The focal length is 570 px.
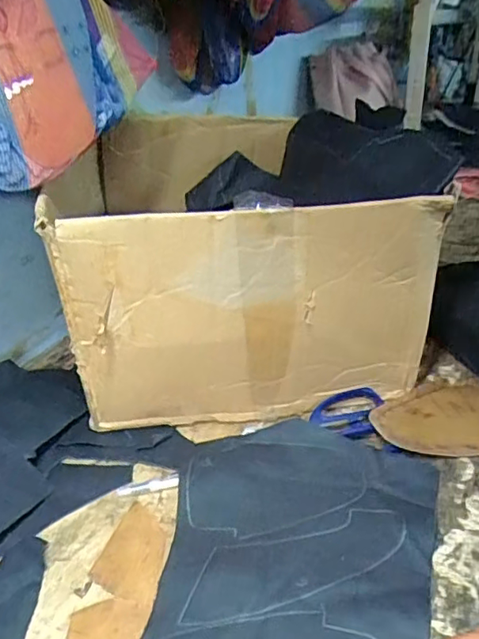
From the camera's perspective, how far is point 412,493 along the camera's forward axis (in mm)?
492

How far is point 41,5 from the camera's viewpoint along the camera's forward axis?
474 millimetres

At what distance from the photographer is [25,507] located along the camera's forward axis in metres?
0.50

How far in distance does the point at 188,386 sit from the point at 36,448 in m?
0.16

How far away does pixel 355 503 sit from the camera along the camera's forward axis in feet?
1.59

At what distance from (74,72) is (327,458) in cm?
41.6

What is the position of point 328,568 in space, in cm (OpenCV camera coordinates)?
(6.9, 19.2, 43.3)

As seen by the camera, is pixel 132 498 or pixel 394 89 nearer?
pixel 132 498

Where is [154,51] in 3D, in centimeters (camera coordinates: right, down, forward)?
(-12.0, -37.8, 81.2)

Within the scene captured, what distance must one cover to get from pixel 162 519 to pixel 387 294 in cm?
28.9

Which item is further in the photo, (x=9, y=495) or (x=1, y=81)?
(x=9, y=495)

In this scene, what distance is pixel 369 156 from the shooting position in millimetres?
645

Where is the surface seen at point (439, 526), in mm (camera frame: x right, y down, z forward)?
(165, 171, 465)

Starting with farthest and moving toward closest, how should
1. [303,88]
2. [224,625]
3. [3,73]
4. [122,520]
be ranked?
[303,88]
[122,520]
[3,73]
[224,625]

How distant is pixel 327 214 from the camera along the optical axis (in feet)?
1.54

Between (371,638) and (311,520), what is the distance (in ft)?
0.35

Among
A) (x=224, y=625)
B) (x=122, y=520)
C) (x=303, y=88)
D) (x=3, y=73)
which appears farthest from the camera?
(x=303, y=88)

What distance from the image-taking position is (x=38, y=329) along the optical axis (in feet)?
2.40

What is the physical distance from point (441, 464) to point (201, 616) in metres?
0.26

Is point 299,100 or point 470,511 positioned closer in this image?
point 470,511

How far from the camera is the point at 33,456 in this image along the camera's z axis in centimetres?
53.9

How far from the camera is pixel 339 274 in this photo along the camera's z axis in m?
0.51

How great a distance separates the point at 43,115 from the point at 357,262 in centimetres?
29.4
